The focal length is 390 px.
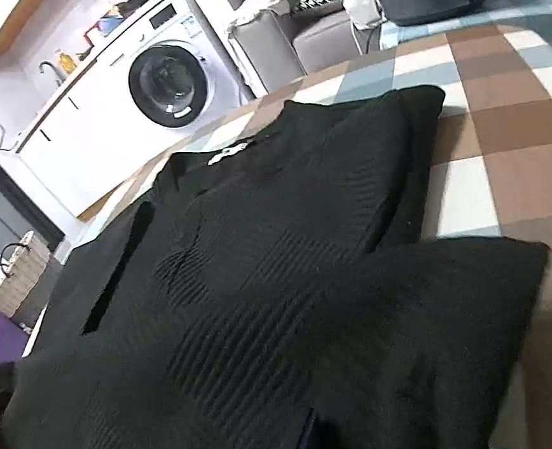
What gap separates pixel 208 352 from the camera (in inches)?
5.73

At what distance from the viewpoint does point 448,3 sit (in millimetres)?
806

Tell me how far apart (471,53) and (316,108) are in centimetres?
17.0

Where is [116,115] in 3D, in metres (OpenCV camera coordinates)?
(-1.005, -0.712, 2.220)

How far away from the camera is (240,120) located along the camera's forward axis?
0.54 m

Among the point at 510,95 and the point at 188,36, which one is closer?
the point at 510,95

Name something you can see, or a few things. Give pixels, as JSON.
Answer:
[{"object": "folded sweater", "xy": [251, 282]}]

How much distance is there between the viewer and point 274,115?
0.47 m

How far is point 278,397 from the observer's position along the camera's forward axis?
4.81 inches

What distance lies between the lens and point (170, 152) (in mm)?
635

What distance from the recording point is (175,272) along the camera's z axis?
0.28 meters

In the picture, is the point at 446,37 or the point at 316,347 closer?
the point at 316,347

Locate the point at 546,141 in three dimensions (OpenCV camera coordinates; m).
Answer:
(0.150, -0.059, 0.186)

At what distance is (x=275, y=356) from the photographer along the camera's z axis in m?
0.13

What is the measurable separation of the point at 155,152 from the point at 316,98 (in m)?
2.12

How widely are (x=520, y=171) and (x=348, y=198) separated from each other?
0.319 feet

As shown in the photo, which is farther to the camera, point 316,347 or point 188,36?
point 188,36

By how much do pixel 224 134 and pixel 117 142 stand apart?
212.4 cm
